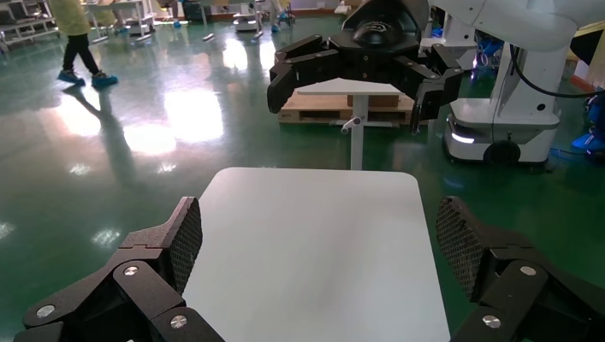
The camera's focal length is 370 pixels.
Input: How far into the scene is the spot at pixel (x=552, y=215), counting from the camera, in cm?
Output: 178.0 centimetres
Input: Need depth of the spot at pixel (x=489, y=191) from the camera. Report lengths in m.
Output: 1.937 metres
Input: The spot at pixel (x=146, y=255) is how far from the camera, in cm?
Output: 11.2 centimetres
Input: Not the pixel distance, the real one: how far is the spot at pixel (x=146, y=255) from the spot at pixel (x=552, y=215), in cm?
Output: 207.9 centimetres
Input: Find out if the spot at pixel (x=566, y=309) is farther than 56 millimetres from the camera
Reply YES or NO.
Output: YES
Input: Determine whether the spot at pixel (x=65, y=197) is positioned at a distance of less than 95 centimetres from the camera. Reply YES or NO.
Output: NO
